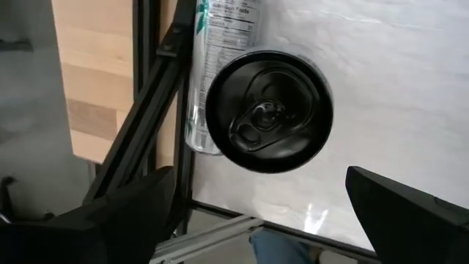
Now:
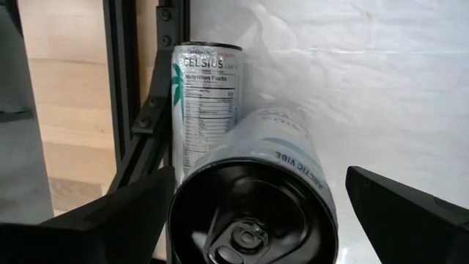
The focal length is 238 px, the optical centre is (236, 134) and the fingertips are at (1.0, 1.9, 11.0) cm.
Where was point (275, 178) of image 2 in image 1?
[292, 72]
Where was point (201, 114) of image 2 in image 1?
[222, 43]
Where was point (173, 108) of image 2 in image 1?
[195, 37]
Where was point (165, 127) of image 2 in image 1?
[187, 54]
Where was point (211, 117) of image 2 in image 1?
[230, 47]
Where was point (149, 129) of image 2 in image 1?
[173, 53]
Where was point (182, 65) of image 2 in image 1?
out of view
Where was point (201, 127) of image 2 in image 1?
[220, 55]
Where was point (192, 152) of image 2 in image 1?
[209, 79]
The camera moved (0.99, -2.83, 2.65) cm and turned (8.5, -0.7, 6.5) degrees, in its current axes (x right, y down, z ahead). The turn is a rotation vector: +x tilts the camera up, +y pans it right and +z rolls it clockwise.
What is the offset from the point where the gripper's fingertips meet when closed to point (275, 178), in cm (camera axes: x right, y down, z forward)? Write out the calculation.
In image 1: (292, 72)
Lens distortion: small
Corrected for the turn = (292, 72) rotated by (-8.5, 0.7, -6.5) degrees = (288, 102)
Shift in y = 102 - 178 = -76 px
Pixels from centre = 102 - 134 = -32 px
Depth = (focal length * move down - pixels from centre * move ahead) / shift = (238 * (-2.83) - (-32) * 2.65) / (-76) = (-673.54 - (-84.8)) / (-76) = -588.74 / (-76) = 7.7 cm
Right of the camera = (x - centre x) * depth / focal length = (275 - 236) * 7.7 / 238 = 1.3 cm
Down from the camera = (y - centre y) * depth / focal length = (178 - 134) * 7.7 / 238 = 1.4 cm
Offset = (right, down, depth) - fingertips = (1.3, 1.4, 7.7) - (1.0, 1.9, 11.0) = (0.3, -0.5, -3.3) cm
If I closed now, would that point be between the fingertips? maybe
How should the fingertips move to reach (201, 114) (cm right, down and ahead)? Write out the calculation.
In image 1: (222, 43)
Lens distortion: small
Corrected for the turn = (222, 43) rotated by (-8.5, 0.7, -6.5) degrees = (218, 83)
Shift in y = 83 - 114 = -31 px
Pixels from centre = 83 - 134 = -51 px
Depth = (focal length * move down - pixels from centre * move ahead) / shift = (238 * (-2.83) - (-51) * 2.65) / (-31) = (-673.54 - (-135.15)) / (-31) = -538.39 / (-31) = 17.4 cm
Right of the camera = (x - centre x) * depth / focal length = (201 - 236) * 17.4 / 238 = -2.6 cm
Down from the camera = (y - centre y) * depth / focal length = (114 - 134) * 17.4 / 238 = -1.5 cm
Offset = (right, down, depth) - fingertips = (-2.6, -1.5, 17.4) - (1.0, 1.9, 11.0) = (-3.6, -3.4, 6.4) cm
If I closed now, would that point be between the fingertips? no
